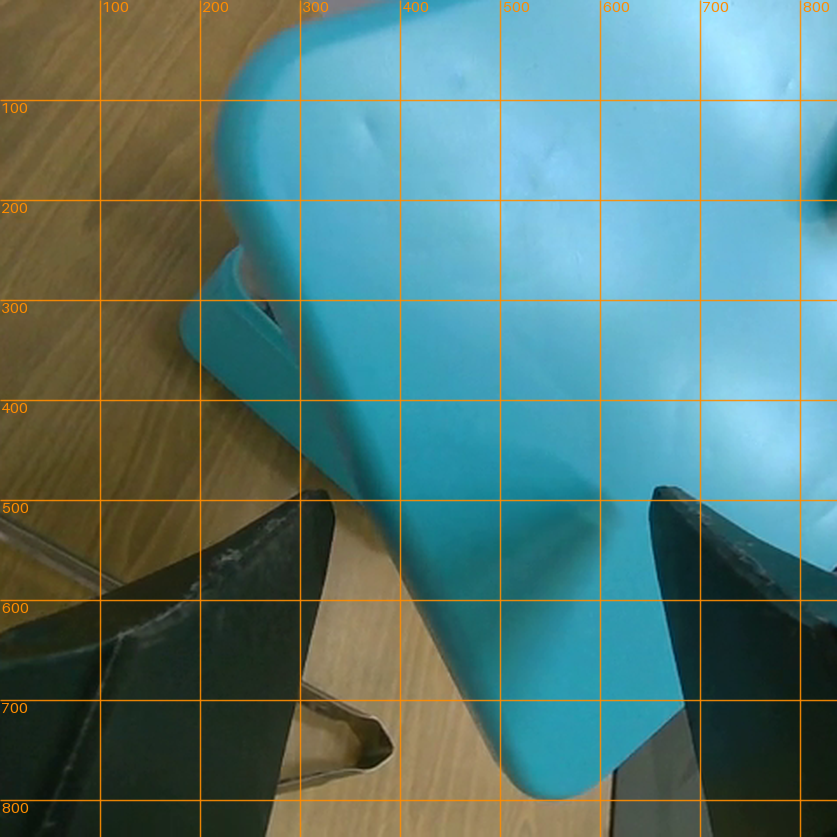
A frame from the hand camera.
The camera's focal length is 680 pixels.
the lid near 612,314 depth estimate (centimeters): 14.8
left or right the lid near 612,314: right
